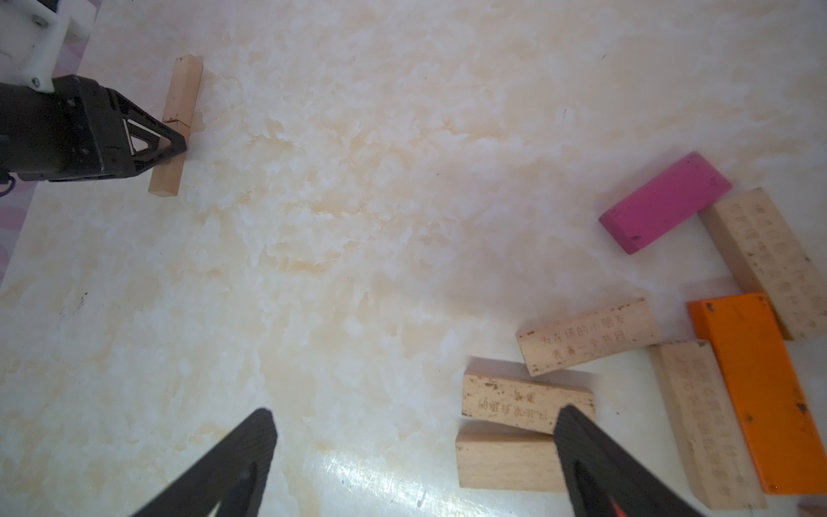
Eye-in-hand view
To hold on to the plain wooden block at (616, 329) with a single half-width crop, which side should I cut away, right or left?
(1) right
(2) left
2
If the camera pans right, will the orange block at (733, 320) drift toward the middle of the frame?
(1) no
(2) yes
2
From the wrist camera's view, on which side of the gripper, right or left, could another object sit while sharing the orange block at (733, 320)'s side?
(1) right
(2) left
1
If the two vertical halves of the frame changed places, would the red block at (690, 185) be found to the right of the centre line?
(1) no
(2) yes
1
